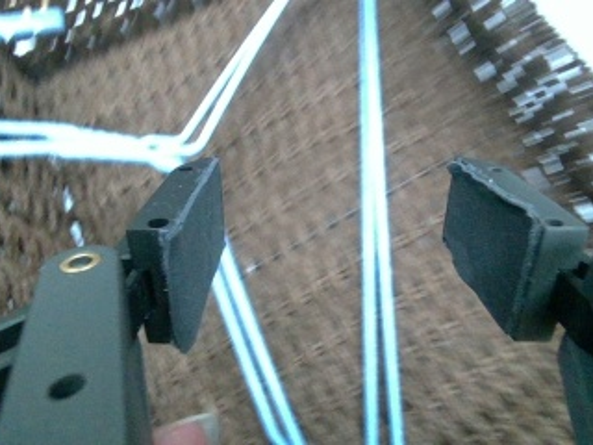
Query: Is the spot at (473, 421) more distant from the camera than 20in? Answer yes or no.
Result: no
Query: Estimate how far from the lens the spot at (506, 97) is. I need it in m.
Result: 0.225m
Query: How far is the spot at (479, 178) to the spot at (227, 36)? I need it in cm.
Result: 20.8cm
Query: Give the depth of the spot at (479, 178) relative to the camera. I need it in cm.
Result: 9.8cm
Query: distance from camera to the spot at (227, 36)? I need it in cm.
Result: 25.4cm
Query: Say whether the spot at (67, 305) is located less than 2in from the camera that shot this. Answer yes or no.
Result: no
